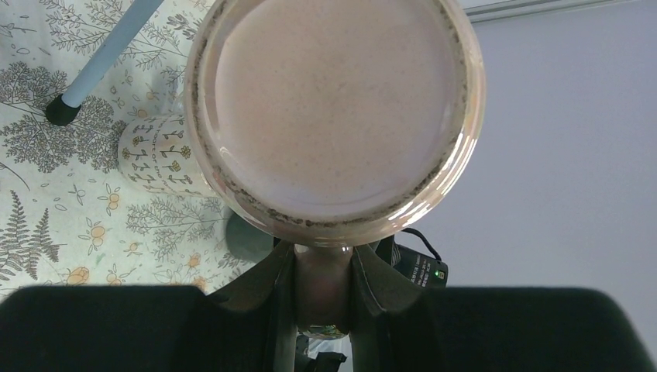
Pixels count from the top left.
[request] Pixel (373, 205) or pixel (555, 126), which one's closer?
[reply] Pixel (373, 205) is nearer the lens.
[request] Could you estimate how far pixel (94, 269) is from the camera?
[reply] Roughly 32.5 cm from the viewpoint.
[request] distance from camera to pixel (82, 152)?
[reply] Pixel (82, 152) sits about 31.1 cm away.
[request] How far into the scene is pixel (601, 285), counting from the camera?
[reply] It's roughly 67.0 cm from the lens.
